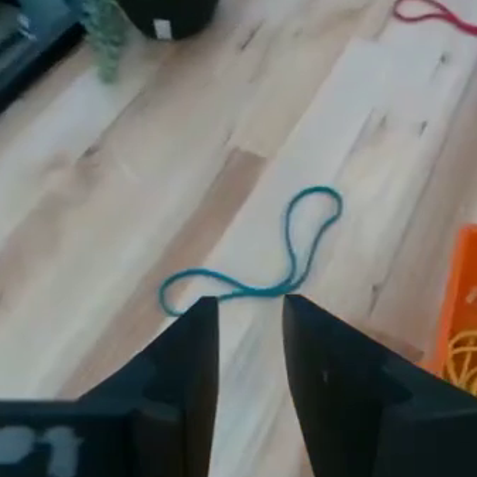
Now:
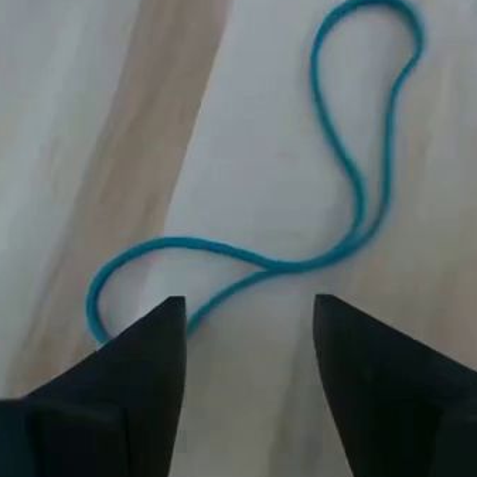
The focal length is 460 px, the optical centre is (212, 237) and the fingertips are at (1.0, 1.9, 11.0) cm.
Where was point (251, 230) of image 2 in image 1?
[241, 272]
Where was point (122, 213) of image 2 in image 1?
[185, 255]
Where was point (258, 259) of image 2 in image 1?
[240, 285]
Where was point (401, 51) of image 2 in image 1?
[330, 213]
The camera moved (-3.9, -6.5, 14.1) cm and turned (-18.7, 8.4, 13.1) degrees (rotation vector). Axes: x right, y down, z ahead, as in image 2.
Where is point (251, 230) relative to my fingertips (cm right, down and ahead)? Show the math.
Same point in image 1: (241, 272)
Lens distortion: small
Corrected for the turn = (241, 272) rotated by (18.7, -8.4, -13.1) degrees = (163, 120)
Shift in y = 120 - 230 = -110 px
Pixels from centre = 120 - 237 = -117 px
Depth = (focal length * move down - pixels from centre * move ahead) / shift = (460 * (-6.5) - (-117) * 14.1) / (-110) = (-2990 - (-1649.7)) / (-110) = -1340.3 / (-110) = 12.2 cm
Right of the camera = (x - centre x) * depth / focal length = (251 - 212) * 12.2 / 460 = 1.0 cm
Down from the camera = (y - centre y) * depth / focal length = (230 - 237) * 12.2 / 460 = -0.2 cm
From the fingertips = (right, down, depth) - fingertips = (1.0, -0.2, 12.2) - (1.0, 1.9, 11.0) = (0.0, -2.1, 1.2) cm
If I closed now, would that point be between the fingertips? no
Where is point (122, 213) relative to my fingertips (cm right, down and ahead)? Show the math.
Same point in image 1: (185, 255)
Lens distortion: small
Corrected for the turn = (185, 255) rotated by (18.7, -8.4, -13.1) degrees = (101, 115)
Shift in y = 115 - 213 = -98 px
Pixels from centre = 115 - 237 = -122 px
Depth = (focal length * move down - pixels from centre * move ahead) / shift = (460 * (-6.5) - (-122) * 14.1) / (-98) = (-2990 - (-1720.2)) / (-98) = -1269.8 / (-98) = 13.0 cm
Right of the camera = (x - centre x) * depth / focal length = (122 - 212) * 13.0 / 460 = -2.5 cm
Down from the camera = (y - centre y) * depth / focal length = (213 - 237) * 13.0 / 460 = -0.7 cm
From the fingertips = (right, down, depth) - fingertips = (-2.5, -0.7, 13.0) - (1.0, 1.9, 11.0) = (-3.5, -2.6, 2.0) cm
If I closed now, would that point be between the fingertips? no
